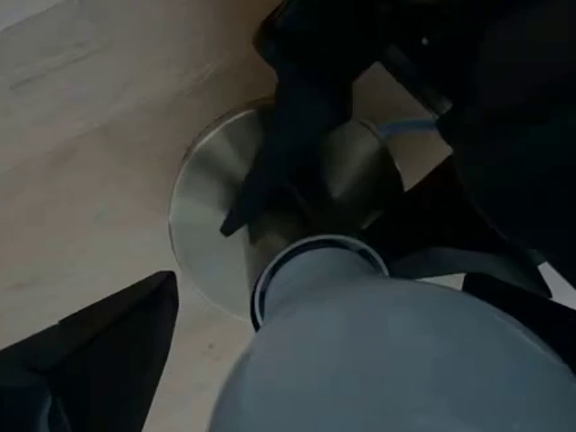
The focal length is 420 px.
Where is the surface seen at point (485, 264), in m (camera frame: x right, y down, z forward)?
(0.062, 0.015, 0.136)

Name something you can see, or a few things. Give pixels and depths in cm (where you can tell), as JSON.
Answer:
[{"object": "bulb", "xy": [419, 368]}, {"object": "socket", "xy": [348, 174], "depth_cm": 17.1}]

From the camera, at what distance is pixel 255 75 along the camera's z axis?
0.17 meters

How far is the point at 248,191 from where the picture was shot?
14.5 cm

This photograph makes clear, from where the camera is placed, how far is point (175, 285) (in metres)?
0.10

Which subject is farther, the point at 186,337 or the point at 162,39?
the point at 186,337

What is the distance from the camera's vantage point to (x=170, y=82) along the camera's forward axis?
0.543 feet

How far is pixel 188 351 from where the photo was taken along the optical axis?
204 millimetres

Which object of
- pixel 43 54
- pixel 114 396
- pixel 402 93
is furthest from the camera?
pixel 402 93

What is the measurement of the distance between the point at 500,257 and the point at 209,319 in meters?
0.13

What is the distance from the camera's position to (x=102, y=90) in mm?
161

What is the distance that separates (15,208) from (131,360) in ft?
0.40

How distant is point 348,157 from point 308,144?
0.06 meters

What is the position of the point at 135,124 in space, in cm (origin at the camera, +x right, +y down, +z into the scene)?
(-6.1, -3.6, 16.7)

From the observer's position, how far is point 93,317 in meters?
0.08

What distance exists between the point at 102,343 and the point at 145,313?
16 mm

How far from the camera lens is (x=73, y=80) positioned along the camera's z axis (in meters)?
0.16
